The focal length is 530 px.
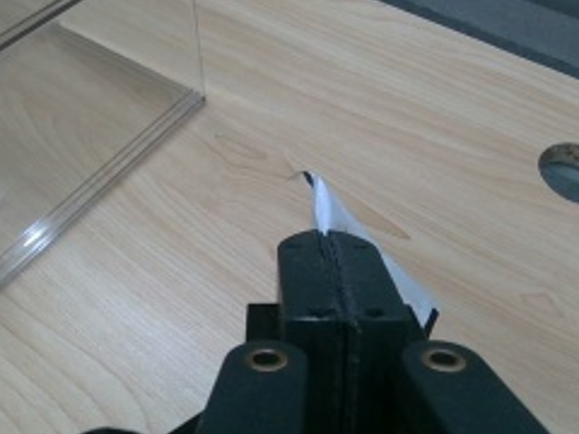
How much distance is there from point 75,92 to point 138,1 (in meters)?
0.053

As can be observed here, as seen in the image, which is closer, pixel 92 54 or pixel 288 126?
pixel 92 54

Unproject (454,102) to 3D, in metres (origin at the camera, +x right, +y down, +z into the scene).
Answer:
(0.108, -0.075, 0.350)

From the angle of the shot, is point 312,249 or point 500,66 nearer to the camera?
point 312,249

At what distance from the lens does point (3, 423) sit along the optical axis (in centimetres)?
22.2

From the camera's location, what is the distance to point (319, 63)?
0.370 metres

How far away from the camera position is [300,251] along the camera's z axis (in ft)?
0.378

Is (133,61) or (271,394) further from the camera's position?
(133,61)

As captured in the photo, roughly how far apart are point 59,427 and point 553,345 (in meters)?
0.231

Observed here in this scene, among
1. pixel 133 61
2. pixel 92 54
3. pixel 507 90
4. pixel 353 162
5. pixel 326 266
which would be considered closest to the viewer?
pixel 326 266

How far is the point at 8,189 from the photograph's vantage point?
0.802 ft

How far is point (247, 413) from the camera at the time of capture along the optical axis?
6.1 cm

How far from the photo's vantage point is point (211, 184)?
30.4 centimetres

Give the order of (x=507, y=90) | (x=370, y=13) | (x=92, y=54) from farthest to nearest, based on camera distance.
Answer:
1. (x=370, y=13)
2. (x=507, y=90)
3. (x=92, y=54)

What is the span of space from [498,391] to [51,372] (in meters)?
0.223

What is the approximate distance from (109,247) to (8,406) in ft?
0.296

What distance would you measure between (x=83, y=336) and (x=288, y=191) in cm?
13.4

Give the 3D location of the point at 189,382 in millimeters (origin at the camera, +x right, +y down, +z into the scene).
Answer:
(-46, 76, 235)

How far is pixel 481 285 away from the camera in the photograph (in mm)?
270

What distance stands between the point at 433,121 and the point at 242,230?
5.72 inches

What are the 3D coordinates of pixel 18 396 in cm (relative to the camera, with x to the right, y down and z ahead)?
(-12.2, 8.1, 22.9)

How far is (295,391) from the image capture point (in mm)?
65

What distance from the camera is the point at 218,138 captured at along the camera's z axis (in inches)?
12.83
